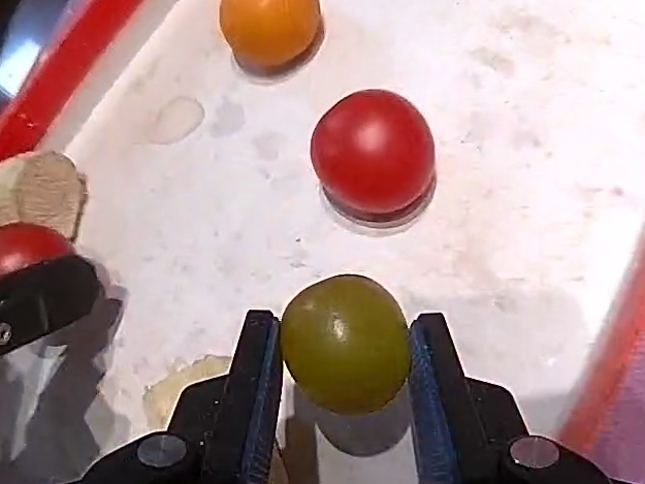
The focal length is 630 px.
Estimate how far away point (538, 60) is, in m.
0.185
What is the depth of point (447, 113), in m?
0.186
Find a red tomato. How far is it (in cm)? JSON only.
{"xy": [374, 144], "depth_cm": 15.8}
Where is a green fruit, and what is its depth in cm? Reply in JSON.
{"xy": [345, 340], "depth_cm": 11.7}
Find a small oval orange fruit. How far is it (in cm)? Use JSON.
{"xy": [270, 4], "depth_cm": 19.4}
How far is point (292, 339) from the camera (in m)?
0.122
